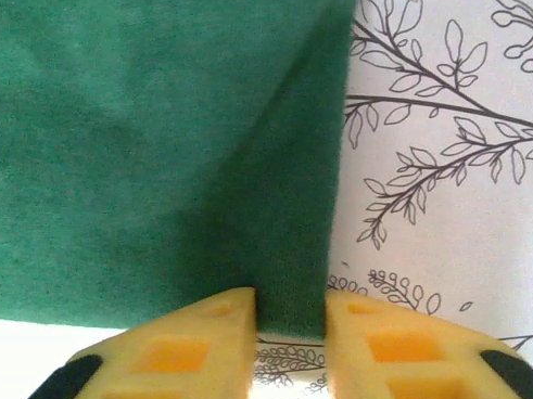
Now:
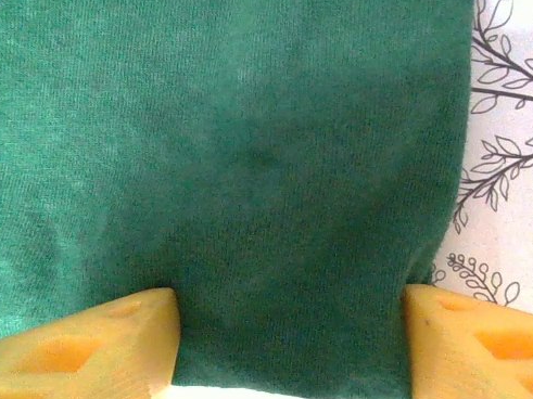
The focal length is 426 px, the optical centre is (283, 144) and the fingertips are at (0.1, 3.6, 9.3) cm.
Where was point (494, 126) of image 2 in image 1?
[408, 137]
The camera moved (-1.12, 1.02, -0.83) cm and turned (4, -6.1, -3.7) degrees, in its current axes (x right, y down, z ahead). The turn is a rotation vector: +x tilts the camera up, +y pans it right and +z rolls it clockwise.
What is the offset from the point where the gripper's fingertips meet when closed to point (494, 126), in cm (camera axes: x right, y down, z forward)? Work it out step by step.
Match in image 1: (408, 137)
Lens distortion: small
With the camera's turn undone = (408, 137) rotated by (-4, 6.1, 3.7) degrees = (459, 177)
Disparity in y = 177 − 126 = 51 px
Pixels from centre = 177 − 144 = 33 px
Depth = (focal length × move down − pixels from centre × move ahead) ÷ disparity = (426 × 1.02 − 33 × (-0.83)) ÷ 51 = (434.52 − (-27.39)) ÷ 51 = 461.91 ÷ 51 = 9.1 cm
Right of the camera = (x − centre x) × depth ÷ focal length = (494 − 283) × 9.1 ÷ 426 = 4.5 cm
Down from the camera = (y − centre y) × depth ÷ focal length = (126 − 144) × 9.1 ÷ 426 = -0.4 cm
From the fingertips = (right, down, depth) − fingertips = (4.5, -0.4, 9.1) − (0.1, 3.6, 9.3) = (4.4, -4.0, -0.2) cm
Between the fingers? no
